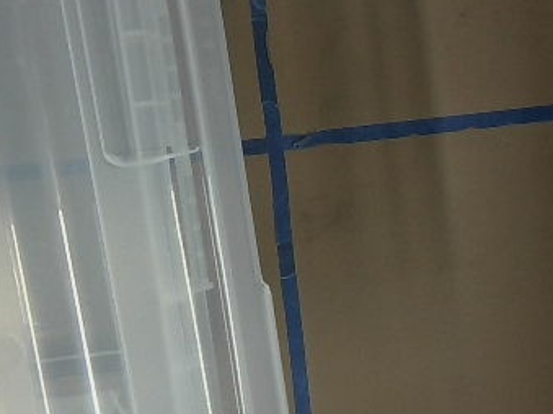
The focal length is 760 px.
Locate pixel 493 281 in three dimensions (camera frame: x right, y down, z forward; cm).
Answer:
(13.9, 4.7, 48.4)

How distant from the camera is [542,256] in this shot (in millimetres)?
483

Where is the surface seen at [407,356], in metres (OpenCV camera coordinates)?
(0.084, 0.096, 0.488)

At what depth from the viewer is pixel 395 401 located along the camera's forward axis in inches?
19.31

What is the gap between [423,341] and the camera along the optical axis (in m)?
0.49

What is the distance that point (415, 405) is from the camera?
0.49m

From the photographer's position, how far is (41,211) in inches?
16.06

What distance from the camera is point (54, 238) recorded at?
1.338ft

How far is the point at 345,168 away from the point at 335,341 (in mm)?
111

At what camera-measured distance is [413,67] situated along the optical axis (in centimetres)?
47.1

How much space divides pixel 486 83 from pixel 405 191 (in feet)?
0.27

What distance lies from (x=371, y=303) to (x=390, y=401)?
66 millimetres

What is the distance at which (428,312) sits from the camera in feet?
1.59

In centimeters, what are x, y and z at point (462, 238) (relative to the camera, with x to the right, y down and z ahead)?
(11.8, 2.0, 48.1)

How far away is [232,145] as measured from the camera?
28.2 centimetres

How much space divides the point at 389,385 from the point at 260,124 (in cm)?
18.7

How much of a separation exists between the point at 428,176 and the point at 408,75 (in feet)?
0.21
